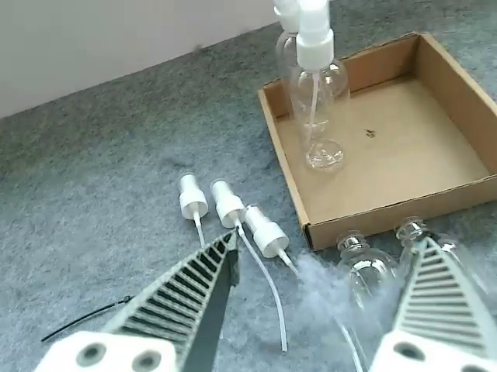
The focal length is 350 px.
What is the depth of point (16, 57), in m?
0.425
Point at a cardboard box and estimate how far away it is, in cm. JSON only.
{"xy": [418, 141], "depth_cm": 28.7}
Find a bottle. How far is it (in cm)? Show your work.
Position in the image: (320, 91)
Edge pixels: (290, 85), (348, 85)
Size in the image = 348 - 290 = 58 px
Physical size ≈ 3.8 cm
Distance = focal length × physical size / size in the image = 350 × 3.8 / 58 = 22.9 cm
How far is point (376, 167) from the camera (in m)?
0.284
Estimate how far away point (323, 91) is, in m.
0.231
